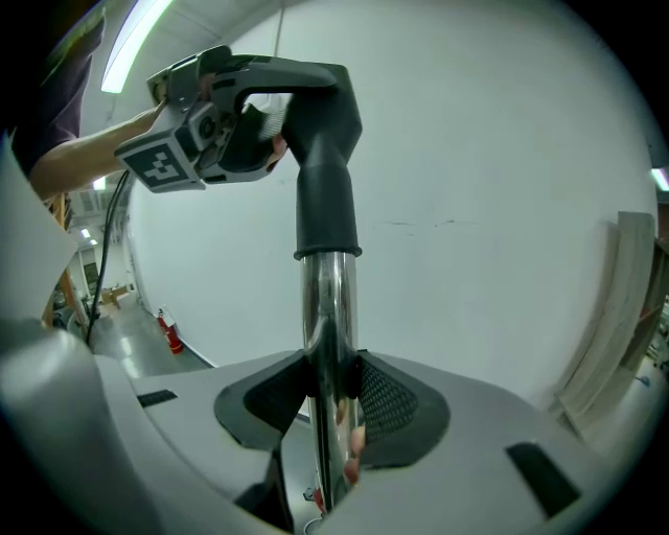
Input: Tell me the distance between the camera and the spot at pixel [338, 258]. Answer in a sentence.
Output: The spot at pixel [338, 258] appears at a camera distance of 9.4cm.
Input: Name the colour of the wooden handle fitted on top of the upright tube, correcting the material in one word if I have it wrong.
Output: Plastic
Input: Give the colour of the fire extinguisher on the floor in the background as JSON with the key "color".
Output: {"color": "red"}
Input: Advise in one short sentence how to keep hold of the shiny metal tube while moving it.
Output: Grip it firmly with the textured pads, since the smooth metal could slip or rotate.
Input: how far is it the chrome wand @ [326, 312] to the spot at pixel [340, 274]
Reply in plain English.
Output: Straight-line distance, the chrome wand @ [326, 312] to the spot at pixel [340, 274]: 2.4cm.
